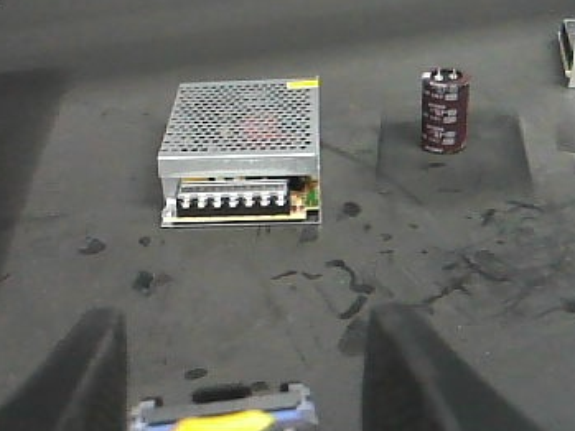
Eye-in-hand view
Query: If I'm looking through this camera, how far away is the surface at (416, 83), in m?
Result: It's 0.636 m away.
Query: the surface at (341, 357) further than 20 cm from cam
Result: Yes
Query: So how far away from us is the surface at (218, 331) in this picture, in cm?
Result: It's roughly 41.2 cm from the lens.
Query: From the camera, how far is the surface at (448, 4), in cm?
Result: The surface at (448, 4) sits about 77.7 cm away.
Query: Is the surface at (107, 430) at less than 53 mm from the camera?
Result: No
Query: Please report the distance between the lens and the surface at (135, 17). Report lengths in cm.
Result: The depth is 79.6 cm.
